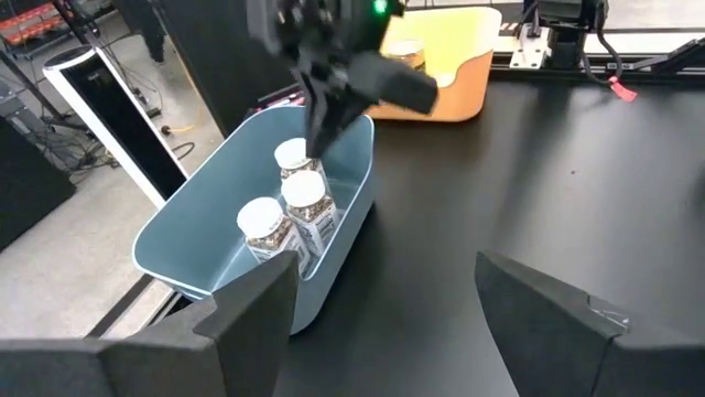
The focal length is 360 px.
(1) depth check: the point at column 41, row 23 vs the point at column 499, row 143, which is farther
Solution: The point at column 41, row 23.
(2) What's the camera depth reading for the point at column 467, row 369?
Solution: 12.9 in.
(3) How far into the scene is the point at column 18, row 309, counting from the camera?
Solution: 67.3 in.
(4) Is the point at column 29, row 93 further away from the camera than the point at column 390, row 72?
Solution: Yes.
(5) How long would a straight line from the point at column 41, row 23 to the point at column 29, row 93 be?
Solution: 35.9 in.
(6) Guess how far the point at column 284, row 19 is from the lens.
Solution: 9.4 in.
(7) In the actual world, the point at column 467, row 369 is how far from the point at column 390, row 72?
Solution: 10.7 in.
